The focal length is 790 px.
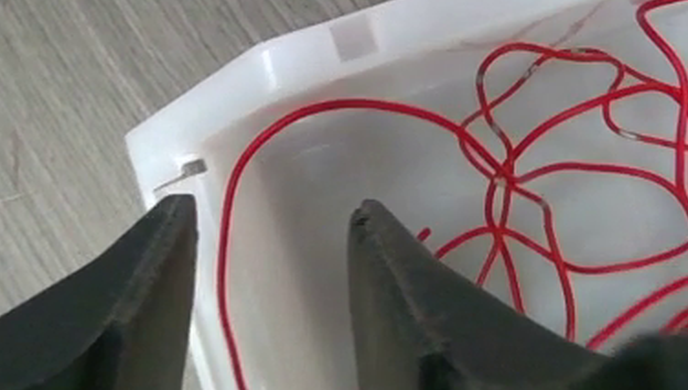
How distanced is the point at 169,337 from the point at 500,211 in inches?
4.52

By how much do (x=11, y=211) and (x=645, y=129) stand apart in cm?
17.1

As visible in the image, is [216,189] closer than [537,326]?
No

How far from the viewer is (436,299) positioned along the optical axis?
0.315ft

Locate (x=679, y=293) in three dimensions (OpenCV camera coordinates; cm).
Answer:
(8.3, 2.4, 20.7)

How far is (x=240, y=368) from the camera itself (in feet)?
0.556

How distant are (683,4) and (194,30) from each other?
0.419 feet

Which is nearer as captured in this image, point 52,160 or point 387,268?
point 387,268

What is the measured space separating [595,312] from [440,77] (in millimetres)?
71

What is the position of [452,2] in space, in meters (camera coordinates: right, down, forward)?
(0.018, -0.033, 0.134)

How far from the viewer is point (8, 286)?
0.216m

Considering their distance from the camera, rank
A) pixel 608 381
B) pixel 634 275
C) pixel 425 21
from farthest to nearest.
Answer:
pixel 634 275
pixel 425 21
pixel 608 381

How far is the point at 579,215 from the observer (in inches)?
8.17

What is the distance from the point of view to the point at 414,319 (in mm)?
89

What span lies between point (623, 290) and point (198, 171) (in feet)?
0.370

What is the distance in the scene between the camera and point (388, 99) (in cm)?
20.9

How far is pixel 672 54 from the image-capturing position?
0.677 ft

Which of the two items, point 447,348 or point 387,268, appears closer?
point 447,348

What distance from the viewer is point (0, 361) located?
71 millimetres

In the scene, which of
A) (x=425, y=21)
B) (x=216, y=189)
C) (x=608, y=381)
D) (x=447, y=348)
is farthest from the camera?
(x=216, y=189)

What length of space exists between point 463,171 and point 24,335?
14.6 centimetres

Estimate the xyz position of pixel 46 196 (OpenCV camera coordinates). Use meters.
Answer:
(-0.083, 0.001, 0.215)

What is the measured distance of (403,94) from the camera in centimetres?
20.8
